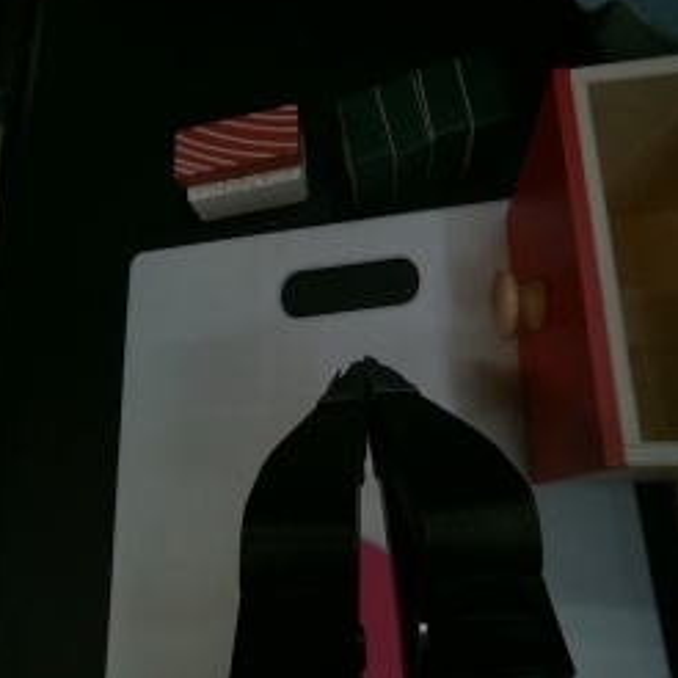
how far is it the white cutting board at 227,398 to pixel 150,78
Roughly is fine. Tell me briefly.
Around 17 centimeters.

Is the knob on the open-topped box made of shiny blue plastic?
No, it is a light wooden knob.

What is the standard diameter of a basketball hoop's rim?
18 inches (about 46 cm)

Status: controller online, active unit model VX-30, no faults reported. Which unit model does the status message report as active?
VX-30

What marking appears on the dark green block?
Thin, pale lines

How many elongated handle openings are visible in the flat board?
There is one elongated handle opening.

